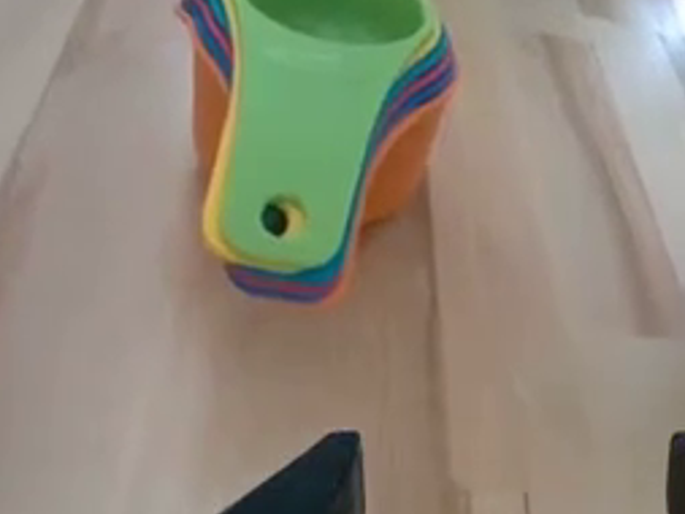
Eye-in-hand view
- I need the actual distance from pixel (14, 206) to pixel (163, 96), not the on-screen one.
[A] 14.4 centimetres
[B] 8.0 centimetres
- B
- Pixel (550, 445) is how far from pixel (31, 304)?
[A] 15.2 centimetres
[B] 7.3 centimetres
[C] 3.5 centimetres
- A
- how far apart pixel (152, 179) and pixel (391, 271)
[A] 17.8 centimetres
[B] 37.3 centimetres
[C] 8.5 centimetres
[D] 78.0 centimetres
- C
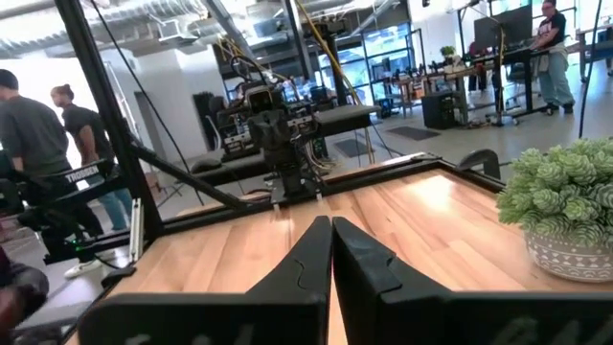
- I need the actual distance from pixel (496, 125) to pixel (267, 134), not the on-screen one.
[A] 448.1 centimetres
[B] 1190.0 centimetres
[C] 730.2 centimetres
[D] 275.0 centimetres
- A
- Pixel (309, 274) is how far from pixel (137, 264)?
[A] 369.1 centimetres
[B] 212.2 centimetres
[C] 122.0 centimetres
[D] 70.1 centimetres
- D
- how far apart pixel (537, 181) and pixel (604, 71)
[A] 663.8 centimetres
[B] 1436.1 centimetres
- A
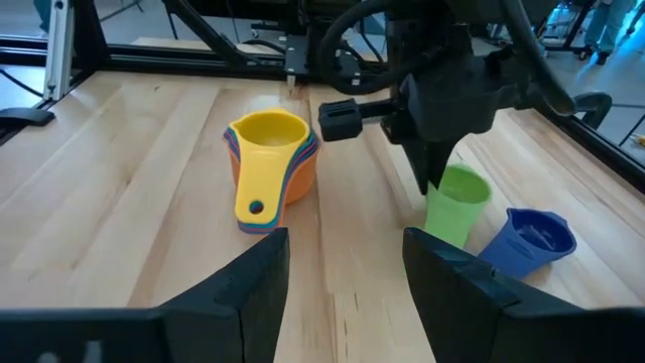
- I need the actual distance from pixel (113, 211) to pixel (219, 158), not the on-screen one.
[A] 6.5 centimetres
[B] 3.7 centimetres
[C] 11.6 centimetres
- C
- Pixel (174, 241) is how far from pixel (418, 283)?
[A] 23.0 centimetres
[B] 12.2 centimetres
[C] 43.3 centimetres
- A
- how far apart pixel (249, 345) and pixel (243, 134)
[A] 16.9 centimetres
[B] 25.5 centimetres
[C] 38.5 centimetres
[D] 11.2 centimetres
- B
